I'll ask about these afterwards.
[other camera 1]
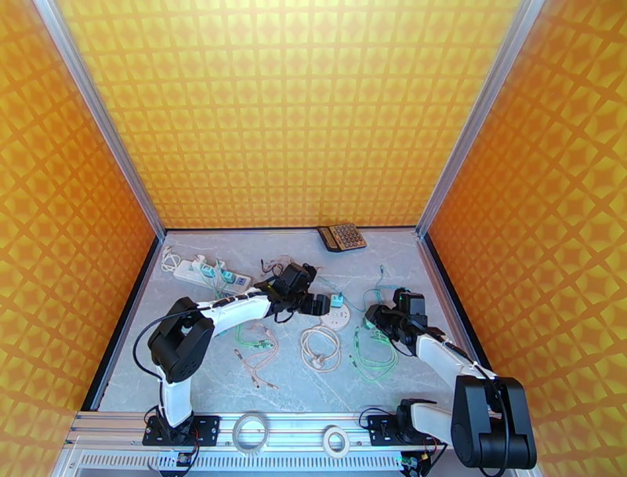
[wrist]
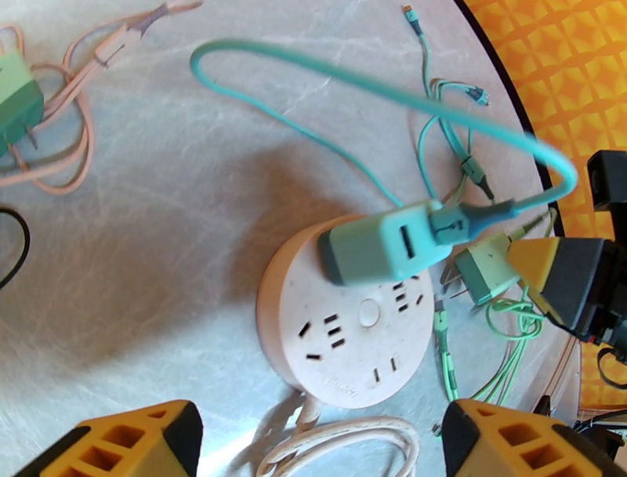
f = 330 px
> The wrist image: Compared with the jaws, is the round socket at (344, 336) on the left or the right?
I'd say right.
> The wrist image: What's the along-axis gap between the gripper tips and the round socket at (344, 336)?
Something like 2.4 inches.
